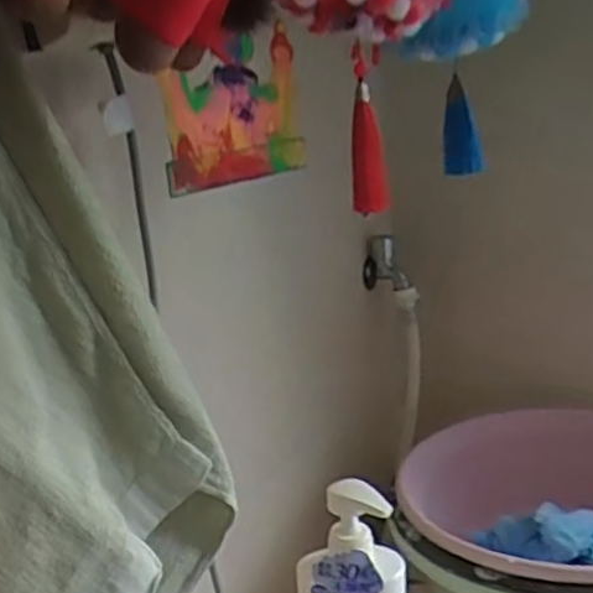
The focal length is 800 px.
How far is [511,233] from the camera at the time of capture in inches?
43.67

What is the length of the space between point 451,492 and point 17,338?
0.689 meters

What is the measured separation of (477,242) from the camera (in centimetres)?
113.2

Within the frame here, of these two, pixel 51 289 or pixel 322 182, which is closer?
pixel 51 289

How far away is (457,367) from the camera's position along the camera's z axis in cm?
143.8

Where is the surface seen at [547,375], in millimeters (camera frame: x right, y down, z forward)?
(449, 143, 1467)

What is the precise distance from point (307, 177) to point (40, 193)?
474 millimetres

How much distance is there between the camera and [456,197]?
0.997 metres

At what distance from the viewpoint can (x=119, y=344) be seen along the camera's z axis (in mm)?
493

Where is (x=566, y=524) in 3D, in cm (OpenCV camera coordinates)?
(27.8, 23.5, 83.3)

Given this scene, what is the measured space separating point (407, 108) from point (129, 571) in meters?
0.486

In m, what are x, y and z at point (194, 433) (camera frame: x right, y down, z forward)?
(-0.066, 0.089, 0.512)

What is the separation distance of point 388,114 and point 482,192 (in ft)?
0.868

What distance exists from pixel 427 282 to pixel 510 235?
0.514ft

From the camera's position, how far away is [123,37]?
445 millimetres

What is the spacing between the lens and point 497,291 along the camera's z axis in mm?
1274

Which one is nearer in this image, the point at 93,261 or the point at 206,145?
the point at 93,261

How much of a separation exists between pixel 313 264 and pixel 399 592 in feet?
1.594

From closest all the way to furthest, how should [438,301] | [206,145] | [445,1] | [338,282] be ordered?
1. [445,1]
2. [206,145]
3. [338,282]
4. [438,301]

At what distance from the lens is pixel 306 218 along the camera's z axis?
0.961 m

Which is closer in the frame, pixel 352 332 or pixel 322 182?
pixel 322 182

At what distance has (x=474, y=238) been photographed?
1.116 meters

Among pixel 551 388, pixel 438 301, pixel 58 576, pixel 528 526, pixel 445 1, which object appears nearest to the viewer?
pixel 58 576
